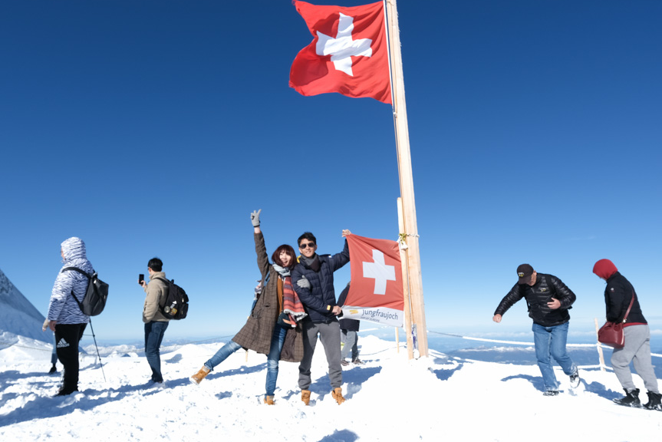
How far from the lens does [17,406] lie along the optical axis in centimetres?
413

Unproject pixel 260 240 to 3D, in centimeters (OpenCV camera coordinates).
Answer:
(-87, 23, 497)

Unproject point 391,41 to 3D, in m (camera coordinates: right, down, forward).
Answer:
(1.01, -3.07, 7.26)

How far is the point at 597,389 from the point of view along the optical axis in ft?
21.1

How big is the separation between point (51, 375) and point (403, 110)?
7.36 metres

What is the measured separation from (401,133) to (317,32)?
2817mm

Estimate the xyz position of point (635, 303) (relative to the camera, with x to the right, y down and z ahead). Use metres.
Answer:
(3.62, 0.99, 5.24)

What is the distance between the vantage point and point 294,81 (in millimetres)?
8079

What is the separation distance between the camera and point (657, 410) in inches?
189

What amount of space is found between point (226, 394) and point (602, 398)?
470 cm

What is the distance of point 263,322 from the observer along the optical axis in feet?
15.8

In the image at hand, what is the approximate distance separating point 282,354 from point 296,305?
0.64 metres

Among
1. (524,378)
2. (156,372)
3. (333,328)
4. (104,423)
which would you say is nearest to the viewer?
(104,423)

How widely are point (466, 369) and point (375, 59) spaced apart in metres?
5.83

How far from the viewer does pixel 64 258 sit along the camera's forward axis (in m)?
4.80

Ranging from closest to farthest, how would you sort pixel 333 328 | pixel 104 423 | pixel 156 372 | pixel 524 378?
pixel 104 423
pixel 333 328
pixel 156 372
pixel 524 378

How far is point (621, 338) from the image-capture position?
16.9 ft

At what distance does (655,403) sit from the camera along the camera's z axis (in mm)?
4848

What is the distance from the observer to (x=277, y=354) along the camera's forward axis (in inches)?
190

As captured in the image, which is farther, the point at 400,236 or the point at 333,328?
the point at 400,236

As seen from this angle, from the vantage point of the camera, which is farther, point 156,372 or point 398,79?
point 398,79

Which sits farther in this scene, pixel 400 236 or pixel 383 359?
pixel 383 359

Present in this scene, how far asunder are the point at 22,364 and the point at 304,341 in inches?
345
